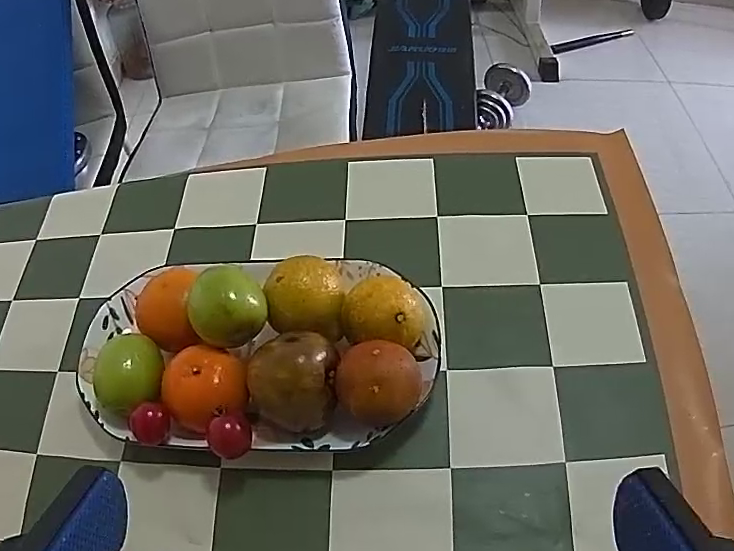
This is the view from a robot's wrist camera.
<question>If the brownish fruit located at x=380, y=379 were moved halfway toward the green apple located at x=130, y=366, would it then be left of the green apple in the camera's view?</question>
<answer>No</answer>
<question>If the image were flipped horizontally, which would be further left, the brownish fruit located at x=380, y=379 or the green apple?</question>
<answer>The brownish fruit</answer>
